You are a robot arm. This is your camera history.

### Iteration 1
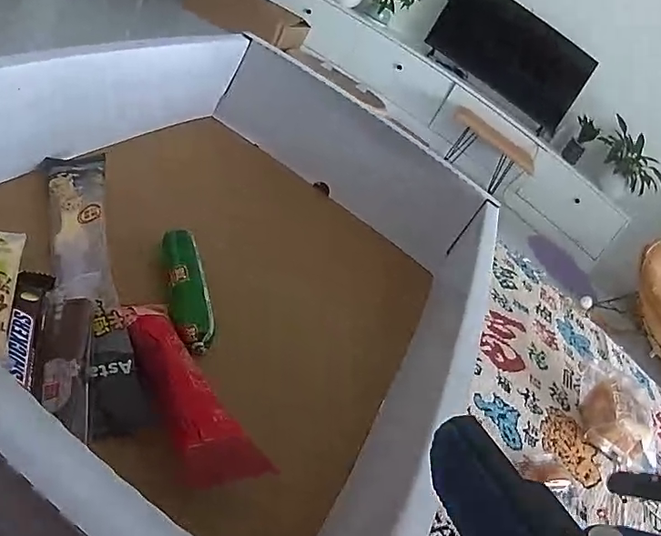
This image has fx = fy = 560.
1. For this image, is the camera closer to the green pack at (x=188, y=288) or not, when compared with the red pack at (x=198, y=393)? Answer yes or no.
no
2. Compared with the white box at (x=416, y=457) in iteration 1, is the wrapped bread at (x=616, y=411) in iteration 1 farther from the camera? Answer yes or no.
yes

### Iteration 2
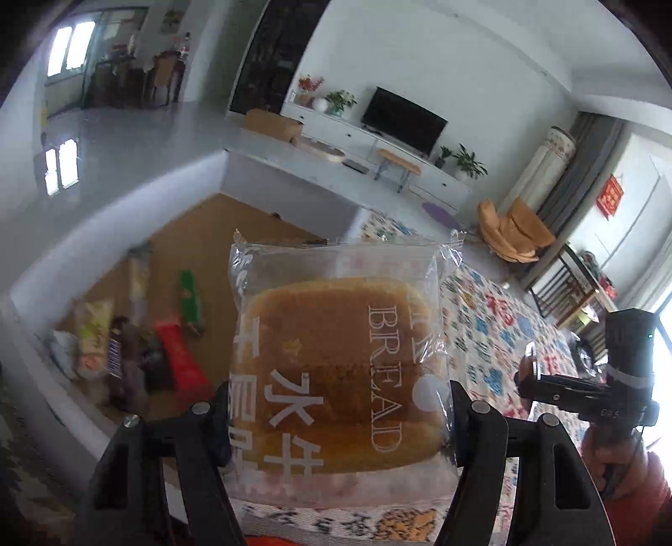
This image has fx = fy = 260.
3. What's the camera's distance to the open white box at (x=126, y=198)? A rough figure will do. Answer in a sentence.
From the lens, the open white box at (x=126, y=198) is about 24 cm away.
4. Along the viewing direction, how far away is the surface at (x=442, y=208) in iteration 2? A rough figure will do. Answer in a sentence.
From where the picture was taken, the surface at (x=442, y=208) in iteration 2 is about 270 cm away.
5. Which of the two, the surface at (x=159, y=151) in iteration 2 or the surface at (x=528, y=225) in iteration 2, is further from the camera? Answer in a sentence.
In terms of distance to the camera, between the surface at (x=159, y=151) in iteration 2 and the surface at (x=528, y=225) in iteration 2 the larger belongs to the surface at (x=528, y=225) in iteration 2.
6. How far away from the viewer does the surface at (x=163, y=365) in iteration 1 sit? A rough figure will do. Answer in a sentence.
From where the picture was taken, the surface at (x=163, y=365) in iteration 1 is about 26 cm away.
